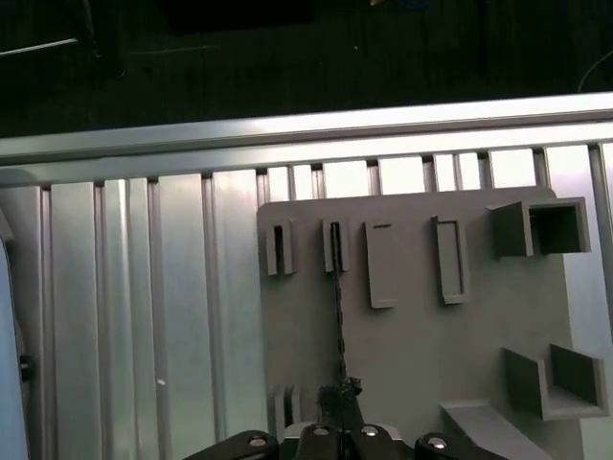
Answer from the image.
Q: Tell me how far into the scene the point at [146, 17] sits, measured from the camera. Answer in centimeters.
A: Approx. 107.5 centimeters
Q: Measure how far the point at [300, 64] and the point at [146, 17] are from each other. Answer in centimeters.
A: Approx. 46.3 centimeters
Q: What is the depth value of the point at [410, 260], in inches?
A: Approx. 10.2 inches
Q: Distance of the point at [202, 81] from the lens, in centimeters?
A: Approx. 106.3 centimeters
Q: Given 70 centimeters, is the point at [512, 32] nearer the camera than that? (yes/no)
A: No
